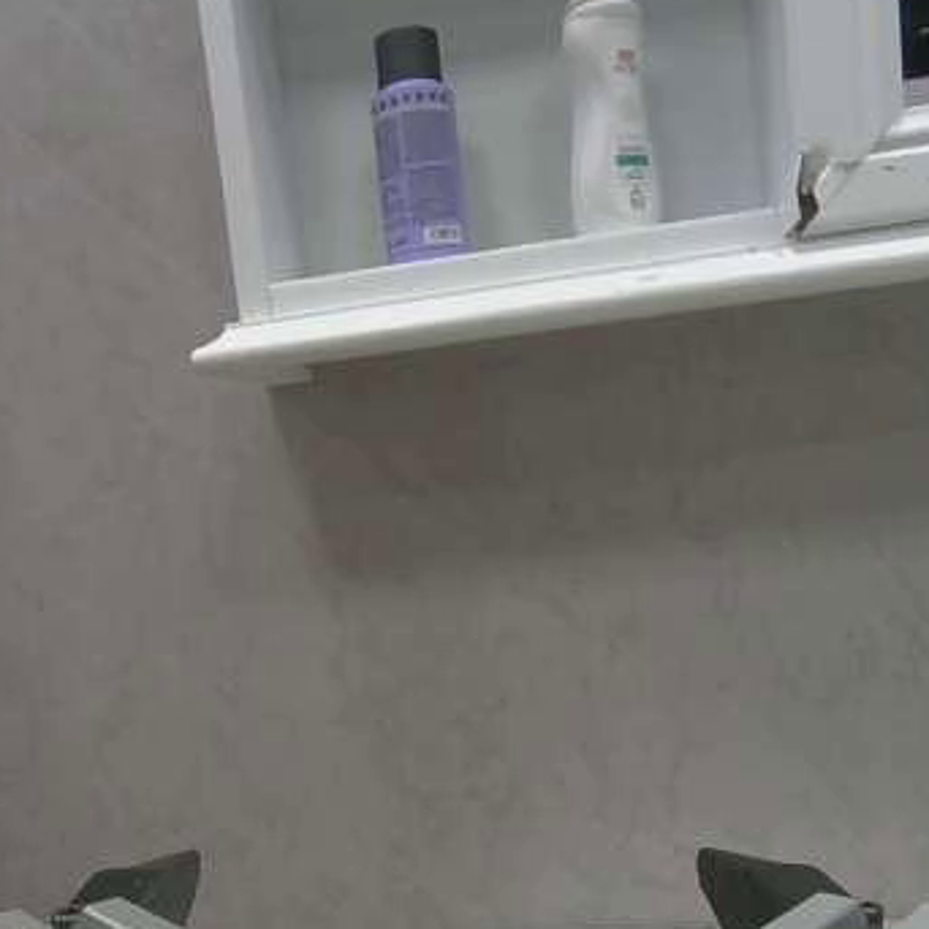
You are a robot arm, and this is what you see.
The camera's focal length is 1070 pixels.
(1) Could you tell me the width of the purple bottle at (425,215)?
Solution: 0.042 meters.
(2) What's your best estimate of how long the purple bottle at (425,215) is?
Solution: 0.120 meters.
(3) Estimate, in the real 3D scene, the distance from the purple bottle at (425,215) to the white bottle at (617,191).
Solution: 0.103 meters.
